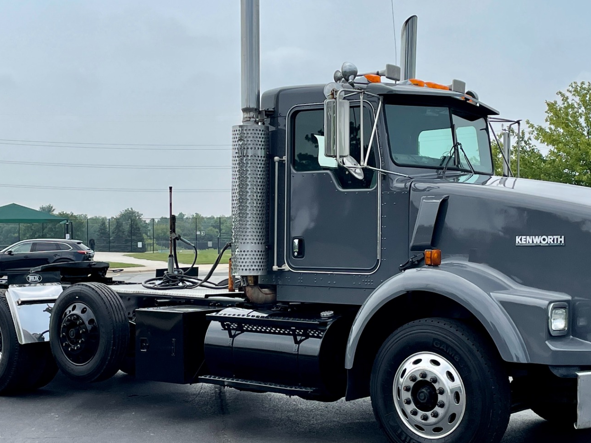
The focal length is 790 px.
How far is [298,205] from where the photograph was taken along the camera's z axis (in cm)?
655

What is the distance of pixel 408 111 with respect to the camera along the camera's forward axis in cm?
626

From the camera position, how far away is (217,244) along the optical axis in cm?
966

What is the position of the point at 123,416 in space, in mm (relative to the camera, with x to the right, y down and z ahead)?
(-1577, 1791, 7197)

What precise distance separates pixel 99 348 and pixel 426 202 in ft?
11.3

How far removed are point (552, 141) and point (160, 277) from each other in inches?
565

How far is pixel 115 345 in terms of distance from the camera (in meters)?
7.29

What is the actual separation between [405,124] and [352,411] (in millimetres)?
2855

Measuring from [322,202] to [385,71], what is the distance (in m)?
1.15

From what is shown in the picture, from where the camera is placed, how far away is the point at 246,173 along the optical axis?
22.0 ft

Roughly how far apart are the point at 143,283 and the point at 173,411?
183 centimetres

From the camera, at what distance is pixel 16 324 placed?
7958 mm

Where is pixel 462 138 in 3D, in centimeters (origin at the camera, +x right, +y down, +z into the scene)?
(140, -69, 655)

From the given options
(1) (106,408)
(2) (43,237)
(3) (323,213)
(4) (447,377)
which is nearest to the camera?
(4) (447,377)

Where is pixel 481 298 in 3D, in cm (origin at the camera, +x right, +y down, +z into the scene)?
(124, 52, 520)

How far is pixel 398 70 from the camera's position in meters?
6.24

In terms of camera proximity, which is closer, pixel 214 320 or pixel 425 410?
pixel 425 410

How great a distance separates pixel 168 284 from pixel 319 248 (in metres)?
2.54

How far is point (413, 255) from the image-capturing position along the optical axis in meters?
5.86

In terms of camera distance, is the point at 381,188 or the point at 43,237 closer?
the point at 381,188

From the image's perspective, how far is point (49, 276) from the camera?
868 cm

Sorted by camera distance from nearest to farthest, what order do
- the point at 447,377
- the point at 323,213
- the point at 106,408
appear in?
the point at 447,377
the point at 323,213
the point at 106,408

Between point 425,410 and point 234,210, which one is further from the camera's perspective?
point 234,210
